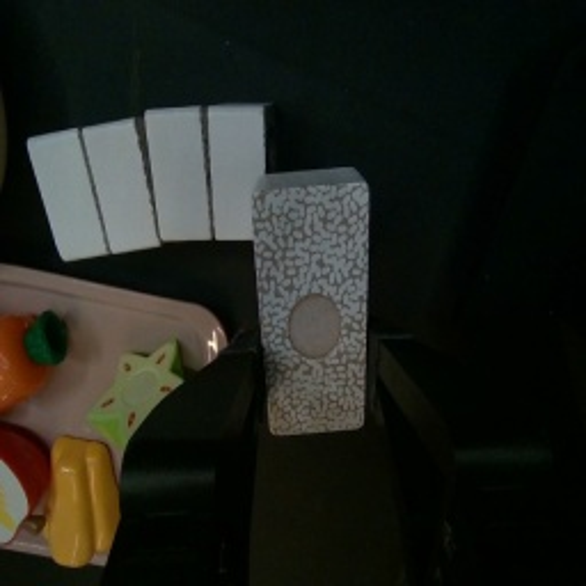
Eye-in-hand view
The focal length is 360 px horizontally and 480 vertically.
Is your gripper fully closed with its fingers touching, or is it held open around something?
Held open around a block
Compute the depth of the pink tray at [104, 321] in camera coordinates. Use centimeters.
Depth: 19.1 centimetres.
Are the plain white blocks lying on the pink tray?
No, they're beside it.
How far away does point [108, 472] sit from the point where this was shot? Use centimeters.
22.1 centimetres from the camera.
How far away does point [74, 321] sit from the point where this was shot? Use centimeters.
Depth: 19.3 centimetres.
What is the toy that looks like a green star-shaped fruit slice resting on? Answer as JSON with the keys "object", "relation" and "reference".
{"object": "green star-shaped fruit slice", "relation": "on", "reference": "pink tray"}
